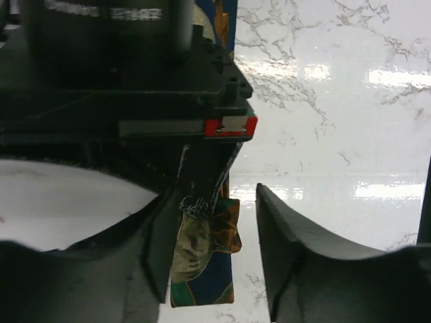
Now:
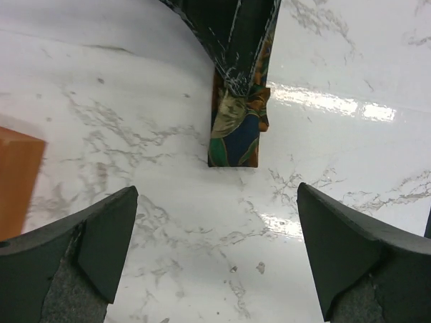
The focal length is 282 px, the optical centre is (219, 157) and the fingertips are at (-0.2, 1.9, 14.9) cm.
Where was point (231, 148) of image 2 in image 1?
[199, 295]
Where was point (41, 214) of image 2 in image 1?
out of view
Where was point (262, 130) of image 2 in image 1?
[234, 251]
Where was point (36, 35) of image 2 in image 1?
out of view
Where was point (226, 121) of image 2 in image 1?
[189, 260]
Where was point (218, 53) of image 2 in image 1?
[167, 188]
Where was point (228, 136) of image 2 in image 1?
[194, 280]
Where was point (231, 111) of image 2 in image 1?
[195, 247]
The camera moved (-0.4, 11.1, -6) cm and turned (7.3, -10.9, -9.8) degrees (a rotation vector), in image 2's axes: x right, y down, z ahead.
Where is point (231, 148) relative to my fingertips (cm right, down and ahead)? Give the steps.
Match in image 1: (199, 295)
Lens distortion: small
With the camera's turn undone = (199, 295) rotated by (-7.3, 10.9, 9.8) degrees = (225, 341)
Parallax in y = 341 − 148 = 193 px
Pixels from centre = 341 − 157 = 184 px
Depth = (focal length × move down − pixels from centre × move ahead) ÷ parallax = (282 × 11.1 − 184 × (-6)) ÷ 193 = (3130.2 − (-1104)) ÷ 193 = 4234.2 ÷ 193 = 21.9 cm
Right of the camera = (x − centre x) × depth ÷ focal length = (231 − 219) × 21.9 ÷ 282 = 0.9 cm
Down from the camera = (y − centre y) × depth ÷ focal length = (148 − 157) × 21.9 ÷ 282 = -0.7 cm
From the fingertips = (right, down, depth) − fingertips = (0.9, -0.7, 21.9) − (-0.2, 1.9, 14.9) = (1.1, -2.6, 7.0) cm
Between the fingers? no
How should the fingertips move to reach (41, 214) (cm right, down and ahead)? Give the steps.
Match in image 1: out of view, so can't triangulate
Estimated depth ≈ 25.9 cm
Right of the camera ≈ -16.6 cm
Down from the camera ≈ 5.3 cm
From the fingertips = (right, down, depth) − fingertips = (-16.6, 5.3, 25.9) − (-0.2, 1.9, 14.9) = (-16.4, 3.4, 11.0) cm
Between the fingers? no
